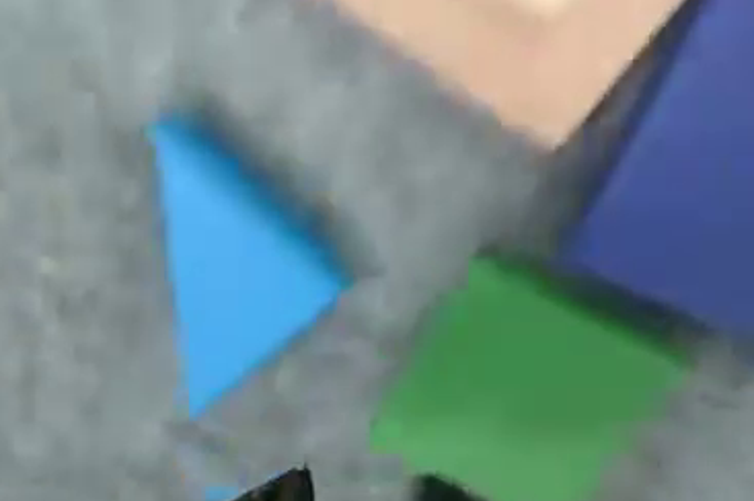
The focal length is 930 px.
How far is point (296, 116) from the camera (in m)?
0.13
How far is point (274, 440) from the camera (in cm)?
15.9
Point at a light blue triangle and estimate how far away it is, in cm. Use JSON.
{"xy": [237, 263], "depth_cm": 13.0}
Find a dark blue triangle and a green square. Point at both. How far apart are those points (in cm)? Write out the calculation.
Dark blue triangle: at (720, 189), depth: about 12.5 cm
Green square: at (524, 387), depth: about 14.2 cm
Difference across the image: about 3.5 cm
Depth difference = 14.2 - 12.5 = 1.7 cm
Straight-line distance = sqrt(difference across the image^2 + depth difference^2) = sqrt(3.5^2 + 1.7^2) = 3.9 cm
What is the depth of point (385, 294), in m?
0.14
